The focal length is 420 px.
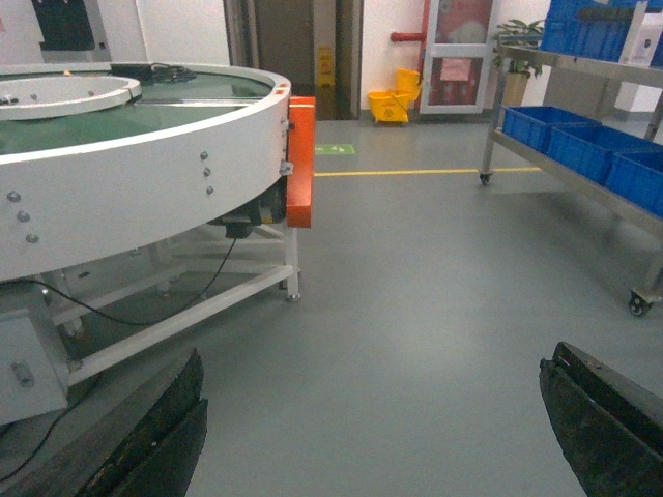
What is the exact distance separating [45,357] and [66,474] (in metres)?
1.201

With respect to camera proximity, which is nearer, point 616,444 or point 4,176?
point 616,444

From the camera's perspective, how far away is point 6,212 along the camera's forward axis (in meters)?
0.792

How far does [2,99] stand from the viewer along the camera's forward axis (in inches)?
59.03

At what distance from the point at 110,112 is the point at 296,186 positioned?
0.617 metres

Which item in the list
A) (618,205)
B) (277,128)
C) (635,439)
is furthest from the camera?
(618,205)

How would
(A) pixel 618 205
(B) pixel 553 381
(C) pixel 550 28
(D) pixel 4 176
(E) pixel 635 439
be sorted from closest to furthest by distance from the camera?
(E) pixel 635 439 → (B) pixel 553 381 → (D) pixel 4 176 → (A) pixel 618 205 → (C) pixel 550 28

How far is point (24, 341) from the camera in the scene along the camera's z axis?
984mm

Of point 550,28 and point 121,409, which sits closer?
point 121,409

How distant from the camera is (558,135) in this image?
219.0 centimetres

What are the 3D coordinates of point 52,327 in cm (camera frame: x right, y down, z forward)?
(-77.5, 18.5, 111.4)

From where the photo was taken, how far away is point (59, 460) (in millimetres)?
65

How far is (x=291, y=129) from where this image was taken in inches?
54.52

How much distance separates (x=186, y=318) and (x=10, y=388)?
1.679ft

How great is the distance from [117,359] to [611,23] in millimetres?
2473

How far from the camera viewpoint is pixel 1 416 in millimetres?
1044

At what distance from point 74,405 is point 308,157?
1.090 m

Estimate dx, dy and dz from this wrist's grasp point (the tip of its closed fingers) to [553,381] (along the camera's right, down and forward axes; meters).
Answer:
(0.045, 0.009, 0.006)

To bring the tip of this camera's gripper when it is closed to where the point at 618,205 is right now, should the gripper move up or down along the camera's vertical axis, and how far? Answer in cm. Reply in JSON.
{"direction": "up", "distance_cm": 25.2}

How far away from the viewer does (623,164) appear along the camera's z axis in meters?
1.799

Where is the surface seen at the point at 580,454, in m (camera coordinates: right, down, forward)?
(0.057, 0.047, 0.099)

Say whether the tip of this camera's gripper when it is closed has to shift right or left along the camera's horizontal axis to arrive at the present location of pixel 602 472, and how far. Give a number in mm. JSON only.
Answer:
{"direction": "right", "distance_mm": 43}

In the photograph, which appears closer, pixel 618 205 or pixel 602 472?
pixel 602 472

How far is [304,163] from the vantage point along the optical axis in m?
1.393

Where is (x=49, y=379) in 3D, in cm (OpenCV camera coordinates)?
(-74.0, 30.7, 105.3)

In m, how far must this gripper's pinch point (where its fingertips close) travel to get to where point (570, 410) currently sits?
0.049

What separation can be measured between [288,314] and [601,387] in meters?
1.678
